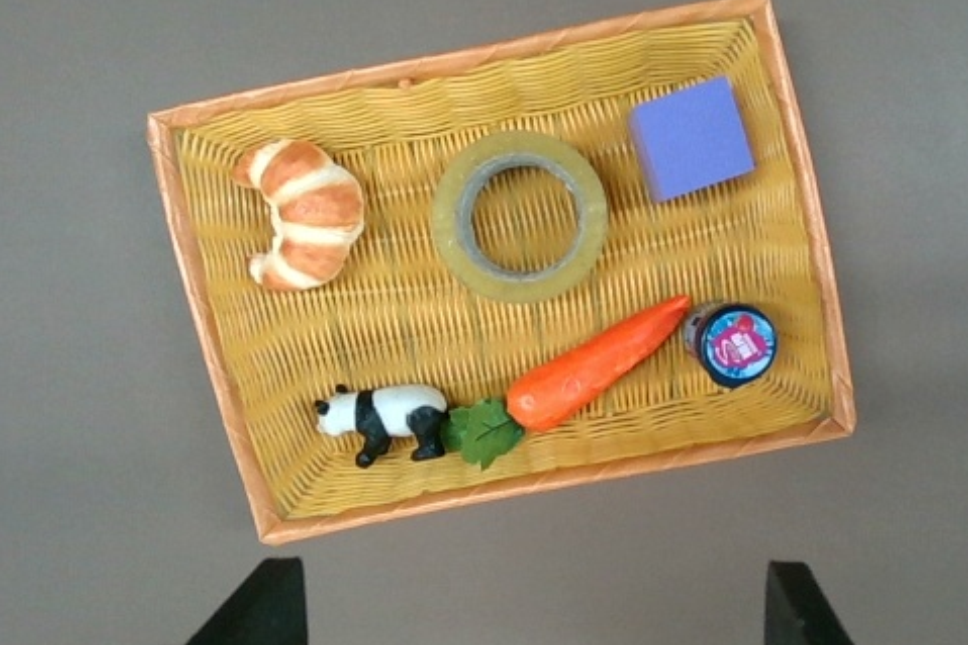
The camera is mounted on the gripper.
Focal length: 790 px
The left-right offset of the tape located at 583,231 with respect to the end effector is 1 cm right.
Viewed through the wrist-mounted camera, the tape located at 583,231 is displaced vertically from the gripper's boresight by 8 cm up.
The depth of the tape located at 583,231 is 50 cm.
